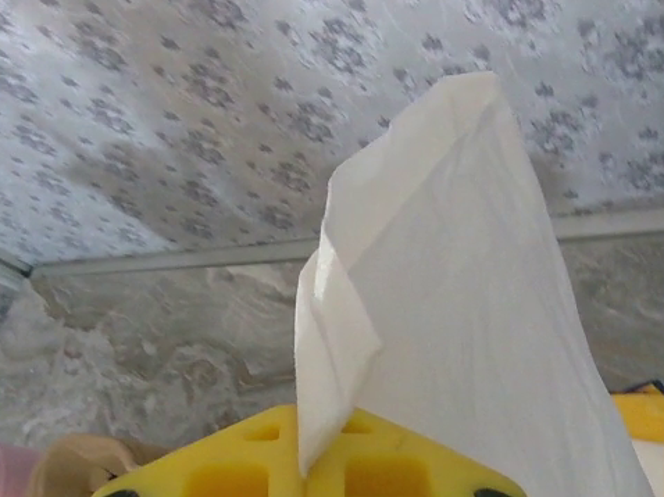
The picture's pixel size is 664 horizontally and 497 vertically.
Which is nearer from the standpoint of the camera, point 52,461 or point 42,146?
point 52,461

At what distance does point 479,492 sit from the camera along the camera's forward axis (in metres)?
0.06

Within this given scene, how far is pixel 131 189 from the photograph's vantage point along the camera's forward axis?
586 millimetres

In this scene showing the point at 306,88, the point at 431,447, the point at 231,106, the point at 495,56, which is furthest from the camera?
the point at 231,106

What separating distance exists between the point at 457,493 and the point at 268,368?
498mm

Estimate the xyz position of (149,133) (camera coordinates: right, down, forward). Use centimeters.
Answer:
(-16.8, -10.5, 48.5)

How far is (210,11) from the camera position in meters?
0.35

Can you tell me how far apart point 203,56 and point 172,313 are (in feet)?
1.16

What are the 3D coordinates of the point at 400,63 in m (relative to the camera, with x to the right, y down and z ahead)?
(0.046, -0.126, 0.366)

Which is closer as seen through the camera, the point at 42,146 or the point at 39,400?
the point at 42,146

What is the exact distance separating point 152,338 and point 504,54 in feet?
1.64

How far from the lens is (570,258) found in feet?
1.51

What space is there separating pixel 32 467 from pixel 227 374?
0.20 meters

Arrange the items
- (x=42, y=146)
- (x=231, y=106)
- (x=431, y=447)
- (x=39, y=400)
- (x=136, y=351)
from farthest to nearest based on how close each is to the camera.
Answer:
(x=39, y=400)
(x=136, y=351)
(x=42, y=146)
(x=231, y=106)
(x=431, y=447)

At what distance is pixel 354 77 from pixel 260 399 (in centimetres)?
32.1

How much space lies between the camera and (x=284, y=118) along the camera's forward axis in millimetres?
438

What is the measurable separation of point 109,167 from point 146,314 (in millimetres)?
205

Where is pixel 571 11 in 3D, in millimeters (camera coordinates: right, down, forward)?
(137, -136, 312)

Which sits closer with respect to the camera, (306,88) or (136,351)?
(306,88)

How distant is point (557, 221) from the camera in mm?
494

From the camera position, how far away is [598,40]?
1.077ft

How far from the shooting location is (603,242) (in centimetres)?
45.5

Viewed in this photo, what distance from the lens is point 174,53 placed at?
38.8 centimetres
